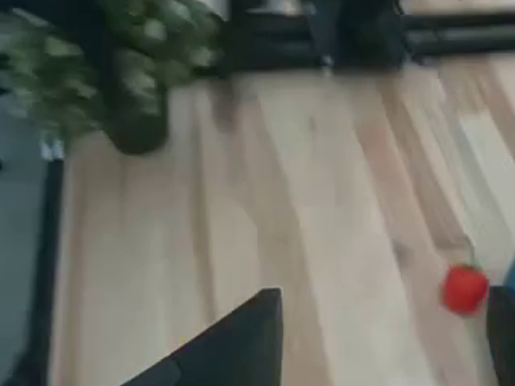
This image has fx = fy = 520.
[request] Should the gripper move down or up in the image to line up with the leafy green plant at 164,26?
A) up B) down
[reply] A
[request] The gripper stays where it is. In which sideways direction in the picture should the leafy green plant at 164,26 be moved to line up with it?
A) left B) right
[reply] B
